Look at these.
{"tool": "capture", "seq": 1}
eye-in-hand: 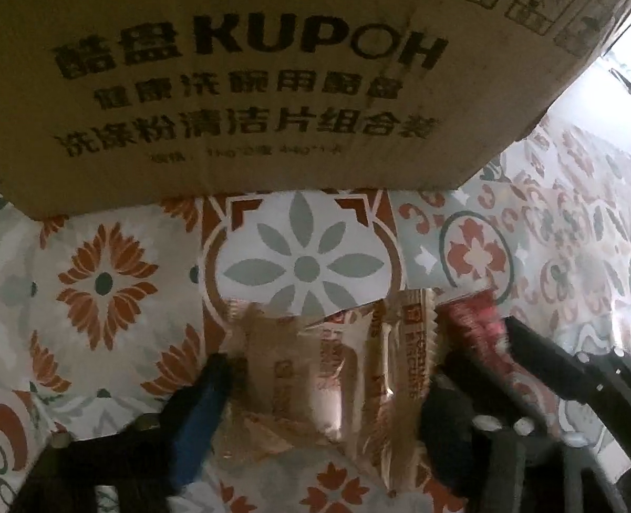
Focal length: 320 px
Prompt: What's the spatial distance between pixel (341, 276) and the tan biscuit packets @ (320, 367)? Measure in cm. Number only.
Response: 5.5

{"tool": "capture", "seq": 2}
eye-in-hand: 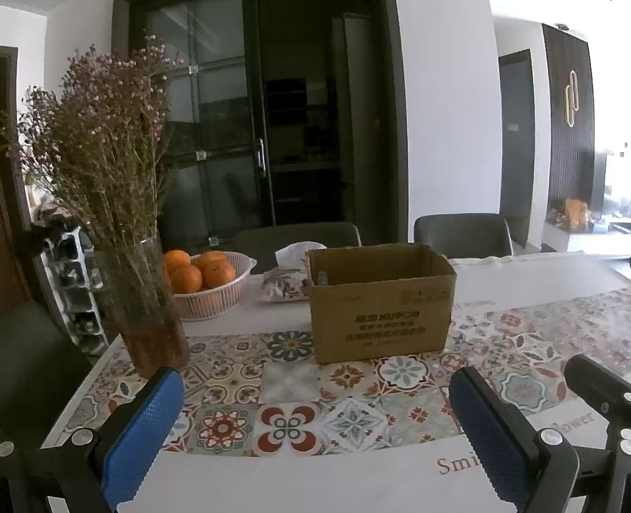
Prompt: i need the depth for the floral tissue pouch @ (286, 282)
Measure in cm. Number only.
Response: 72.5

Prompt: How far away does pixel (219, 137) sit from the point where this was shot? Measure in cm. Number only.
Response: 163.2

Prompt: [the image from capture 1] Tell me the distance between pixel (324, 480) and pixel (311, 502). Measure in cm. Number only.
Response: 1.2

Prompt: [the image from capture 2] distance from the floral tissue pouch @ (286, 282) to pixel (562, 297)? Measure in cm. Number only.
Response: 69.7

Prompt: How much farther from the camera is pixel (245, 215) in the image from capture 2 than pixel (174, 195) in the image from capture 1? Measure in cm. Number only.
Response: 165.1

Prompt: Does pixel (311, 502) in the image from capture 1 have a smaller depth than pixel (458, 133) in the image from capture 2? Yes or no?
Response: Yes

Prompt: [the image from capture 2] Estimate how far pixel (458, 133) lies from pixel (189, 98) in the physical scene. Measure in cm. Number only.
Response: 147.5

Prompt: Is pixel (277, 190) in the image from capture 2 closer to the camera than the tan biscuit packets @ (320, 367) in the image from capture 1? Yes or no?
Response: No

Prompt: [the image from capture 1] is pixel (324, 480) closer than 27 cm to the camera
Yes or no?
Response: Yes

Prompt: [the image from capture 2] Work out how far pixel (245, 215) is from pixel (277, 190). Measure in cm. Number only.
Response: 24.5

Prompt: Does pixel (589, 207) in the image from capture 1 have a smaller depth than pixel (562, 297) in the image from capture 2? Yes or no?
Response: Yes

